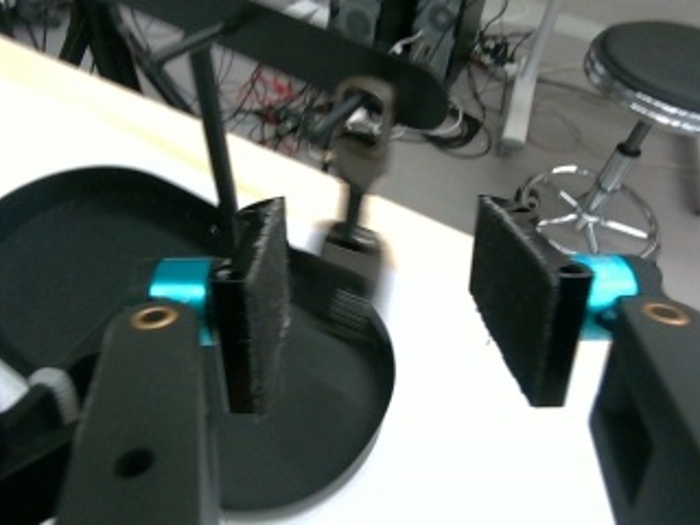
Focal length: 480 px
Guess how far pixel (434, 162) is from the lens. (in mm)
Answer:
1459
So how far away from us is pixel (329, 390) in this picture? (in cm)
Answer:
28.0
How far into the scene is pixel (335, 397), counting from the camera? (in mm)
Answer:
278
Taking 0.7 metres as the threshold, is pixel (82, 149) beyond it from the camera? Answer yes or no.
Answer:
No
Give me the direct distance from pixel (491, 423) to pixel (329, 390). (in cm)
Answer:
9.6
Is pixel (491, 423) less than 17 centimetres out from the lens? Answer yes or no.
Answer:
No
